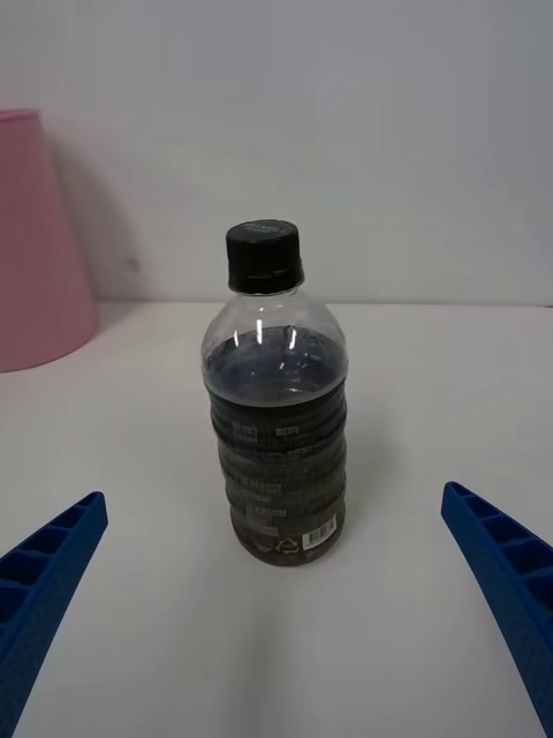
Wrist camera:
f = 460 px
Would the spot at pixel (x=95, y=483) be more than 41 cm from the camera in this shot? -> No
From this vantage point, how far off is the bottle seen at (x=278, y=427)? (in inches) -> 7.9 in
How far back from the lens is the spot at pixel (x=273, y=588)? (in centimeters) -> 24.7 cm
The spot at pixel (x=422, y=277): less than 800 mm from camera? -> Yes
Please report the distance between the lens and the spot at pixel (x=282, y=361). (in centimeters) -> 19.4 cm
